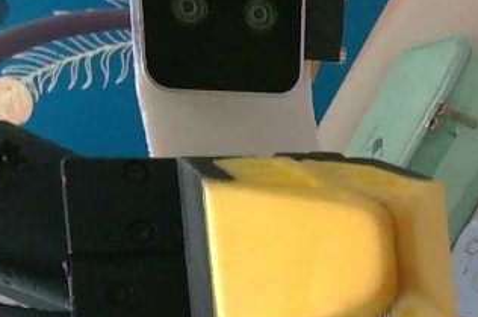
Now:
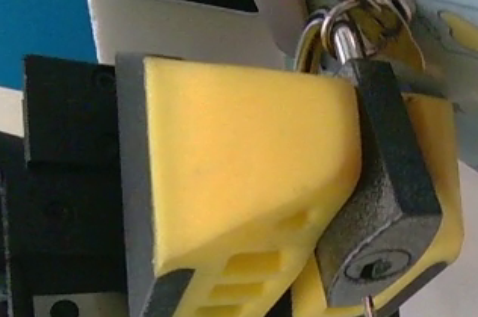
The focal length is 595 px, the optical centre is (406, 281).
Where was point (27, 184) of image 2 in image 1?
moved
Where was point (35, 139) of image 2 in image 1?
moved
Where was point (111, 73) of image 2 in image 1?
moved
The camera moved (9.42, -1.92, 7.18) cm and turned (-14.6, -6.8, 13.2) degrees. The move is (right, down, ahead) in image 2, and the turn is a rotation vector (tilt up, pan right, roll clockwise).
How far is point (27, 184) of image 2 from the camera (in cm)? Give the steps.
Match in image 1: it moved, so can't triangulate
Estimated depth ~ 12.9 cm
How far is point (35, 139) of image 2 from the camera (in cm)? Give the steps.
Match in image 1: it moved, so can't triangulate
Estimated depth ~ 12.7 cm
